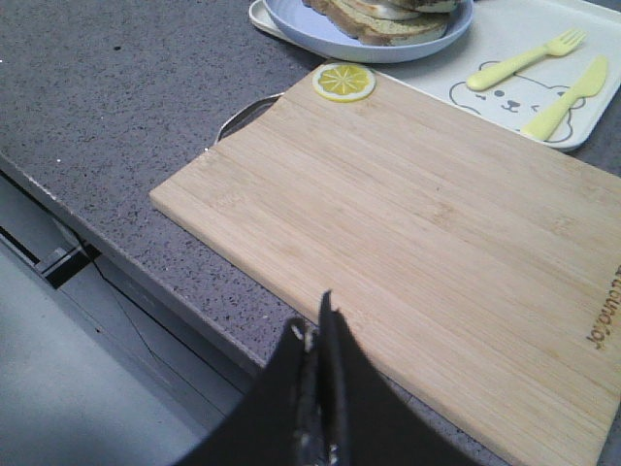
Input: If I'm looking through this camera, how far away is pixel [106, 144], in centimetres? Format: JSON
Output: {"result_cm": 42.3}
Input: If I'm looking through this camera, how far away is pixel [129, 156], in centimetres? Format: JSON
Output: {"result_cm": 41.4}
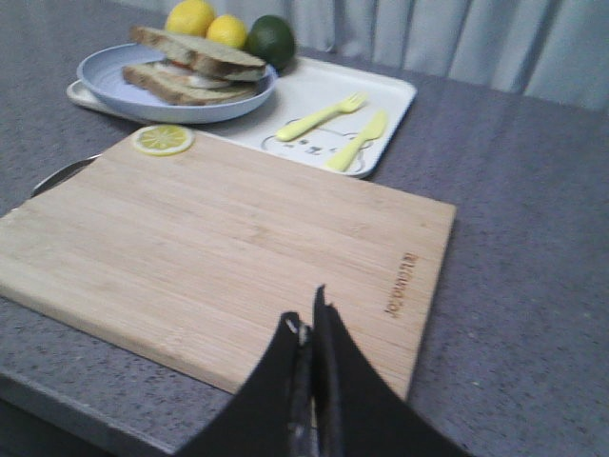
Input: If I'm looking through this camera, how far away is pixel [544, 85], in centimetres? Format: JSON
Output: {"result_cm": 67.4}
Input: If I'm looking through this camera, how far away is pixel [115, 332], in centimetres? Format: JSON
Output: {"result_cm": 29.8}
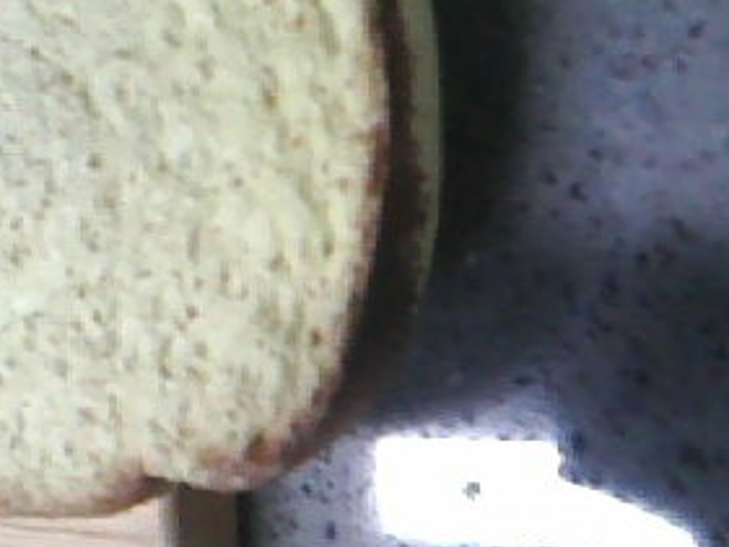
Input: If I'm looking through this camera, how far away is pixel [128, 421], in centimetres? Format: JSON
Output: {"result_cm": 17.6}
Input: If I'm looking through this camera, how far away is pixel [398, 117], in centimetres? Format: JSON
Output: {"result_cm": 15.8}
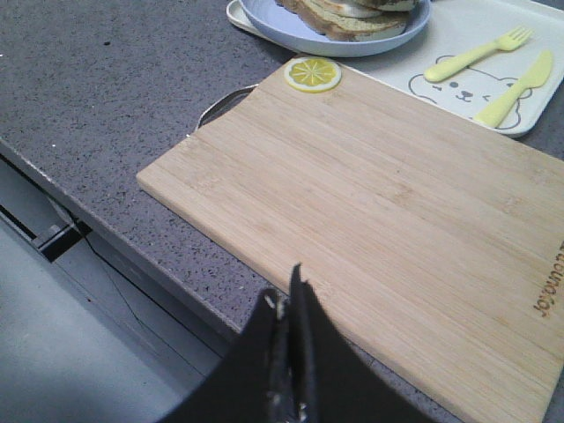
Input: If I'm looking through this camera, how far away is pixel [93, 140], in centimetres? Format: JSON
Output: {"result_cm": 41.4}
Input: If I'm looking through this camera, how far away is pixel [559, 196], in centimetres? Format: JSON
Output: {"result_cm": 34.8}
